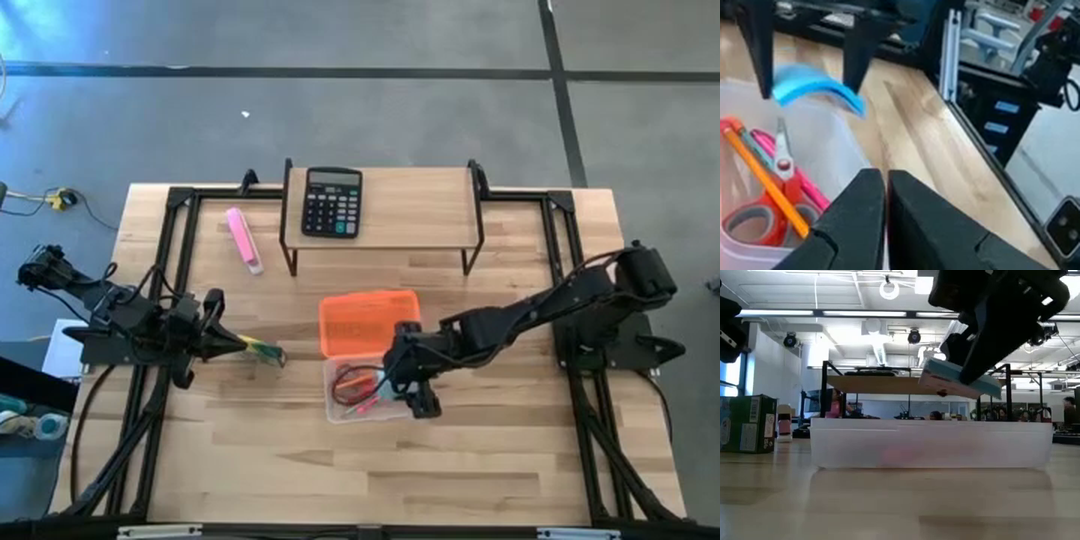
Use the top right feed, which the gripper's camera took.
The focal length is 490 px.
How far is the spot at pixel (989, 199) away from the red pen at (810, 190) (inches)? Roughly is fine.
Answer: 9
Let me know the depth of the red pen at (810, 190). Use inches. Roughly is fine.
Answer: 15
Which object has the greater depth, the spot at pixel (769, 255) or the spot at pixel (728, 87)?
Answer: spot at pixel (728, 87)
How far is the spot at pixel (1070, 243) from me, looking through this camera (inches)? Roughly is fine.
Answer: 19
